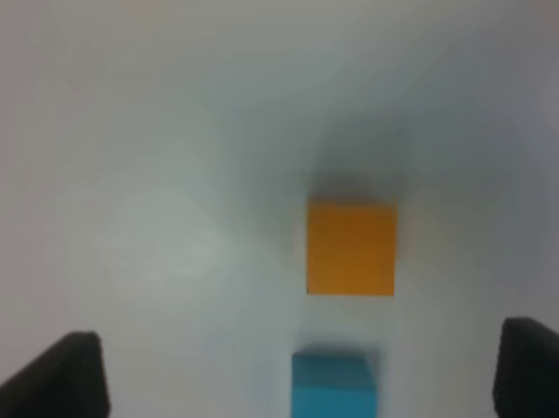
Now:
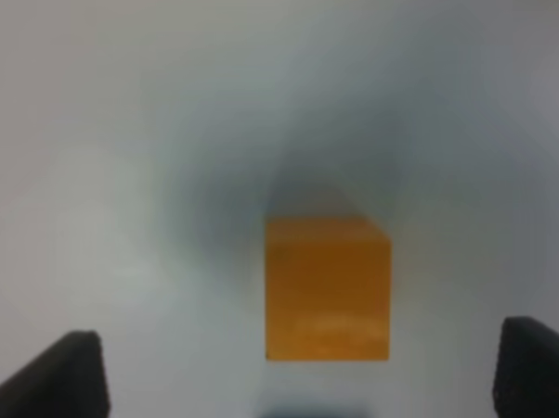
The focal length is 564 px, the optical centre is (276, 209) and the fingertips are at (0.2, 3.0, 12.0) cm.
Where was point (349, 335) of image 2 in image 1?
[366, 277]
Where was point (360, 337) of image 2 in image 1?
[373, 278]
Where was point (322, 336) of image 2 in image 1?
[346, 276]
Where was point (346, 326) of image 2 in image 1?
[364, 270]
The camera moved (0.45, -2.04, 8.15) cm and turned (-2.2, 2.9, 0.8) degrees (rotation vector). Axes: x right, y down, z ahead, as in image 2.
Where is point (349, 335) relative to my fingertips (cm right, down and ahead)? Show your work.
Match in image 1: (366, 277)
Lens distortion: small
Corrected for the turn = (366, 277) rotated by (2.2, -2.9, -0.8) degrees = (337, 254)
Shift in y = 254 - 335 = -81 px
Pixels from centre = 254 - 209 = 45 px
Depth = (focal length · move down - pixels from centre · move ahead) / shift = (564 · (-2.04) - 45 · 8.15) / (-81) = (-1150.56 - 366.75) / (-81) = -1517.31 / (-81) = 18.7 cm
Right of the camera = (x - centre x) · depth / focal length = (349 - 276) · 18.7 / 564 = 2.4 cm
Down from the camera = (y - centre y) · depth / focal length = (335 - 209) · 18.7 / 564 = 4.2 cm
Offset = (right, down, depth) - fingertips = (2.4, 4.2, 18.7) - (0.2, 3.0, 12.0) = (2.2, 1.2, 6.7) cm
If I closed now, would that point be between the fingertips? no
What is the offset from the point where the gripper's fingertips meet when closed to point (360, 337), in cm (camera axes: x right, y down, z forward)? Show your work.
Match in image 1: (373, 278)
Lens distortion: small
Corrected for the turn = (373, 278) rotated by (2.2, -2.9, -0.8) degrees = (344, 255)
Shift in y = 255 - 337 = -82 px
Pixels from centre = 255 - 209 = 46 px
Depth = (focal length · move down - pixels from centre · move ahead) / shift = (564 · (-2.04) - 46 · 8.15) / (-82) = (-1150.56 - 374.9) / (-82) = -1525.46 / (-82) = 18.6 cm
Right of the camera = (x - centre x) · depth / focal length = (360 - 276) · 18.6 / 564 = 2.8 cm
Down from the camera = (y - centre y) · depth / focal length = (337 - 209) · 18.6 / 564 = 4.2 cm
Offset = (right, down, depth) - fingertips = (2.8, 4.2, 18.6) - (0.2, 3.0, 12.0) = (2.6, 1.2, 6.6) cm
If I closed now, would that point be between the fingertips? no
